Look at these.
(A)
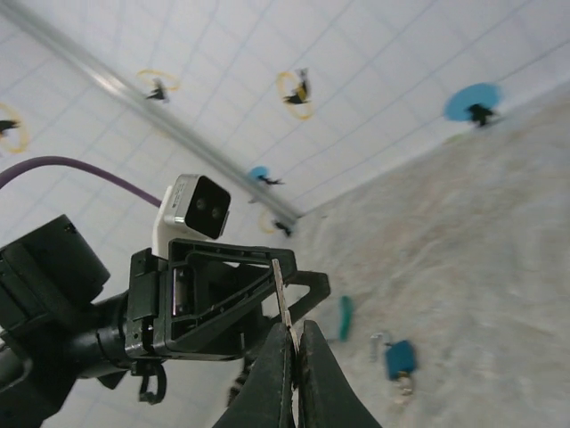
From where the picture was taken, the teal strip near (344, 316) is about 52 cm away.
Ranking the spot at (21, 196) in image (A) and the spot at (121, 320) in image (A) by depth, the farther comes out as the spot at (21, 196) in image (A).
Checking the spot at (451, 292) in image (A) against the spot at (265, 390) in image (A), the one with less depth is the spot at (265, 390) in image (A).
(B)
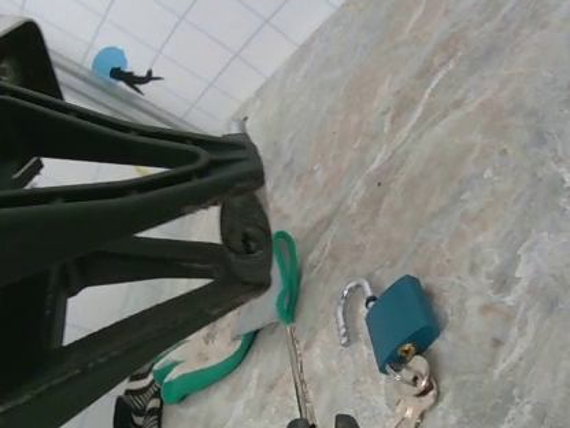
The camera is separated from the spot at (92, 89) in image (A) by 83 cm.
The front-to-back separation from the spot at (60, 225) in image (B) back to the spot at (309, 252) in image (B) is 28 cm.
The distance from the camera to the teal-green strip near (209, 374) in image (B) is 43 cm.
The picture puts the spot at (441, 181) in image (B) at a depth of 29 cm.
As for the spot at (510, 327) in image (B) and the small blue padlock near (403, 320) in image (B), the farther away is the small blue padlock near (403, 320) in image (B).
